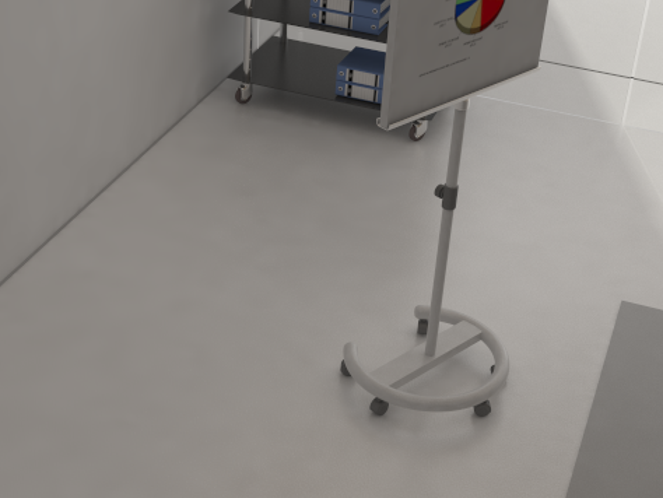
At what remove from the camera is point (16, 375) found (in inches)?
158

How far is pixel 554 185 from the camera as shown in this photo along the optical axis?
5313 millimetres

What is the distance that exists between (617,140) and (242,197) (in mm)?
1834

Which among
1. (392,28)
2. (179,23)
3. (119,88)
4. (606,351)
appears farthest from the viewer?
(179,23)

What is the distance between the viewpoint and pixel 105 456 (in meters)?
3.70

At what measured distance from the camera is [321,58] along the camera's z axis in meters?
5.98

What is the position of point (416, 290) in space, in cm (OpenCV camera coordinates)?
(31, 15, 456)

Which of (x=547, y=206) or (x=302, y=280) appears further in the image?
(x=547, y=206)

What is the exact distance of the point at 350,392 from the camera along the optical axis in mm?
4032

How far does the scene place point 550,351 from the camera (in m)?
4.29

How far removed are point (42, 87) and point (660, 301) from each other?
7.82 feet

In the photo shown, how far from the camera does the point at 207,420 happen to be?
3.87m

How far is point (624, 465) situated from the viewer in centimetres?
380

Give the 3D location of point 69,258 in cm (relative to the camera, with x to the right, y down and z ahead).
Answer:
(-97, 3, 461)

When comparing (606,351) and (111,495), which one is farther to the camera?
(606,351)

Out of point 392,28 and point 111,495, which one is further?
point 111,495

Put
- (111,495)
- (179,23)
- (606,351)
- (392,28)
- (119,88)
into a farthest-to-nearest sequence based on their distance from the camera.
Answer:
(179,23) → (119,88) → (606,351) → (111,495) → (392,28)

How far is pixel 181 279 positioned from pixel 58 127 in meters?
0.72

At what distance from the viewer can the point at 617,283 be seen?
15.4ft

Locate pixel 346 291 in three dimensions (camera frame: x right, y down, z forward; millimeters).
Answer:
(54, 156, 4528)

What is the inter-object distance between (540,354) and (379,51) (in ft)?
6.56

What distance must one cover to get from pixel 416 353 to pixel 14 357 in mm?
1317

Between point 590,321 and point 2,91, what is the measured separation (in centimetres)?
220
